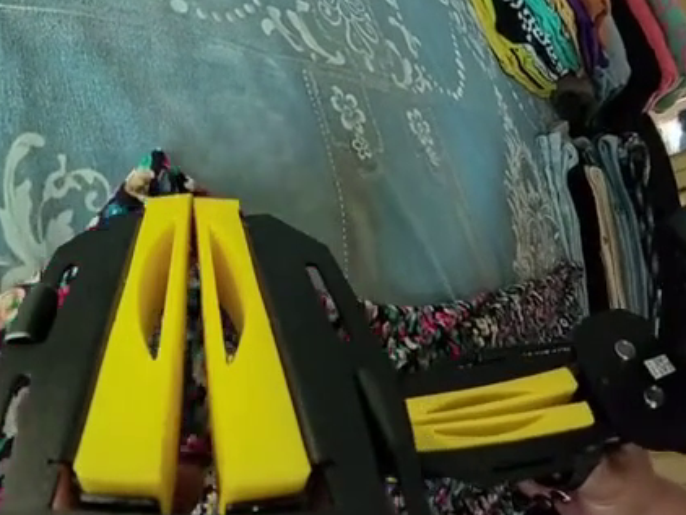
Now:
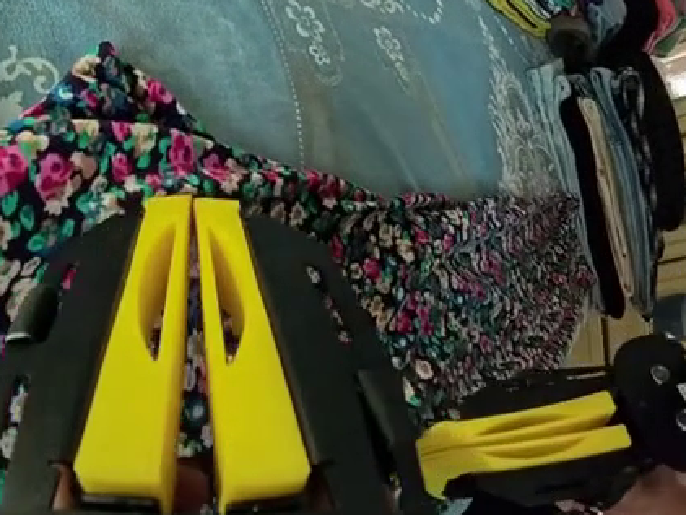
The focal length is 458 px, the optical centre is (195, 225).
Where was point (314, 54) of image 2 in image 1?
[357, 148]
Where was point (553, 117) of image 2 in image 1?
[560, 185]
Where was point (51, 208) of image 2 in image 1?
hidden
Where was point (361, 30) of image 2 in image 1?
[396, 114]
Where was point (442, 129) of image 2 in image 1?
[466, 213]
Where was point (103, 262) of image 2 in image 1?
on the gripper
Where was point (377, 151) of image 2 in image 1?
[412, 247]
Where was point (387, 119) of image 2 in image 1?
[420, 211]
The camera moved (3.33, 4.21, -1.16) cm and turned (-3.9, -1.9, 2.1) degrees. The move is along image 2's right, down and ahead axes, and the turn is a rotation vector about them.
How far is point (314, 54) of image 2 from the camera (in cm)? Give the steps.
Match in image 1: (357, 148)
Lens distortion: too large to triangulate
Depth ~ 29.8 cm
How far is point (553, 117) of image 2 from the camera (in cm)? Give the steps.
Match in image 1: (560, 185)
Lens distortion: too large to triangulate
Depth ~ 57.5 cm
